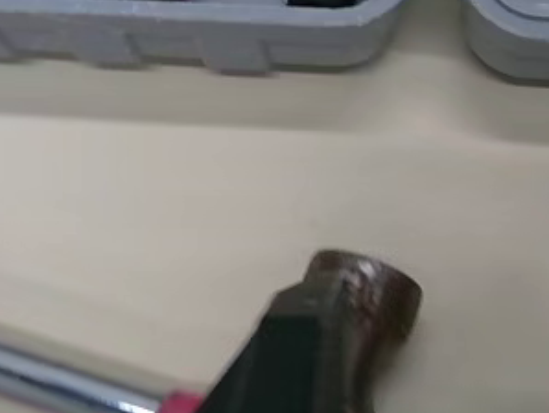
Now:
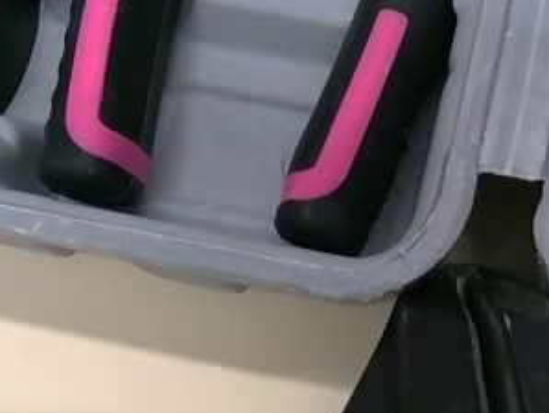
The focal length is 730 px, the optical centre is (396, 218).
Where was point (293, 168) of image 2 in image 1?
out of view
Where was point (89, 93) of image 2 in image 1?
out of view
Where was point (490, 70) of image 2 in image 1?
out of view
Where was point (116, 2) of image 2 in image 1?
out of view
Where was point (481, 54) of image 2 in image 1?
out of view
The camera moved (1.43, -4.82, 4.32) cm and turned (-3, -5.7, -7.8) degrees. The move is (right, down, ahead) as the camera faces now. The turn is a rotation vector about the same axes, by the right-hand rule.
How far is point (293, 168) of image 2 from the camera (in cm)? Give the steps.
Match in image 1: out of view, so can't triangulate
Estimated depth: about 8.8 cm
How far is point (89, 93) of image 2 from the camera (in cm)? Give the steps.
Match in image 1: out of view, so can't triangulate
Estimated depth: about 9.0 cm
